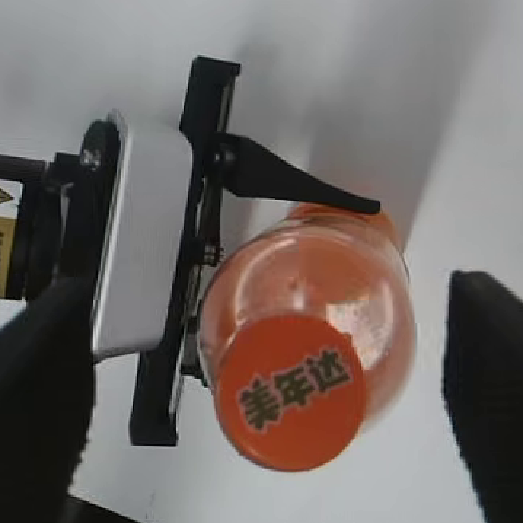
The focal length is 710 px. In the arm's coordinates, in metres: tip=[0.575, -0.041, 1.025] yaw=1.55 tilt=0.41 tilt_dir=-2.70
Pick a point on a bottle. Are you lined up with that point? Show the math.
Bottle: at (306, 334)
Where the gripper would land: (315, 260)
Gap right in the image ~ 0.004 m
Gap up in the image ~ -0.006 m
Image right, in the arm's axes = (cos(yaw), sin(yaw)) = (cos(1.55), sin(1.55)) = (0.021, 1.000)
Image up, in the arm's axes = (-sin(yaw), cos(yaw)) = (-1.000, 0.021)
Move = gap right * image right + gap up * image up = 0.004 * (0.021, 1.000) + (-0.006) * (-1.000, 0.021) = (0.006, 0.004) m
Goal = tip + move = (0.575, -0.041) + (0.006, 0.004) = (0.581, -0.037) m
Distance to move = sqrt(0.006**2 + 0.004**2) = 0.007 m
Lined up (within 0.02 m)? 0.007 < 0.02, so yes
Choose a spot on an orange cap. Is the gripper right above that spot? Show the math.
Orange cap: at (290, 389)
Where the gripper would land: (315, 260)
Gap right in the image ~ 0.001 m
Gap up in the image ~ -0.016 m
Image right, in the arm's axes = (cos(yaw), sin(yaw)) = (cos(1.55), sin(1.55)) = (0.021, 1.000)
Image up, in the arm's axes = (-sin(yaw), cos(yaw)) = (-1.000, 0.021)
Move = gap right * image right + gap up * image up = 0.001 * (0.021, 1.000) + (-0.016) * (-1.000, 0.021) = (0.016, 0.001) m
Goal = tip + move = (0.575, -0.041) + (0.016, 0.001) = (0.591, -0.040) m
Distance to move = sqrt(0.016**2 + 0.001**2) = 0.016 m
Lined up (within 0.02 m)? 0.016 < 0.02, so yes
